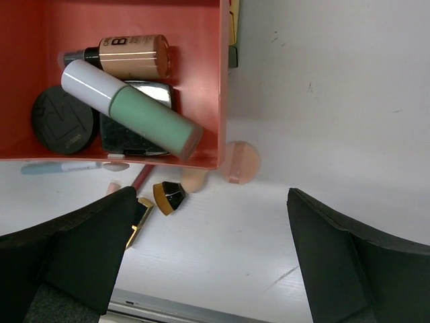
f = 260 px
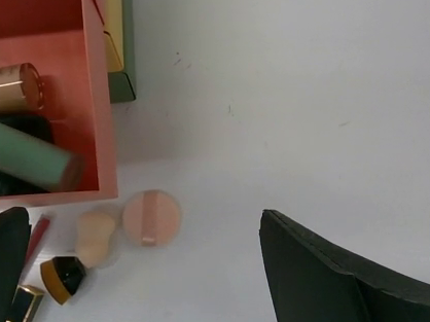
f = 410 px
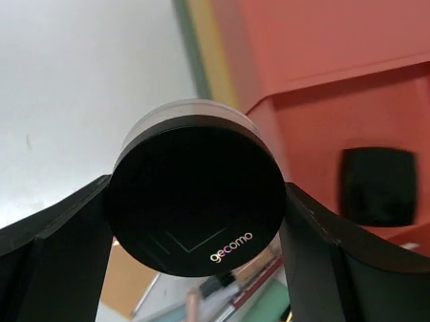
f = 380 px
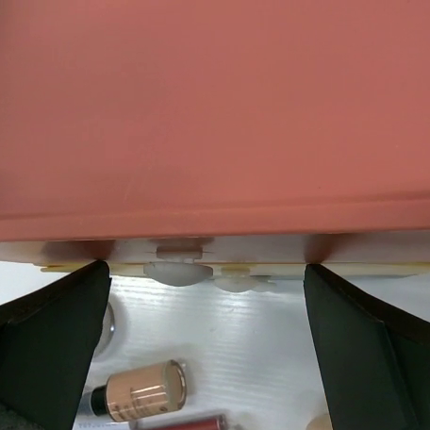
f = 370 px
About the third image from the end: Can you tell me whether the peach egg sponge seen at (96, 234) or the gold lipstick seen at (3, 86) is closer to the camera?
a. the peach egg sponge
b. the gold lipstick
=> b
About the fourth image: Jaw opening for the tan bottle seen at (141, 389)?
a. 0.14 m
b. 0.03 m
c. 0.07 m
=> b
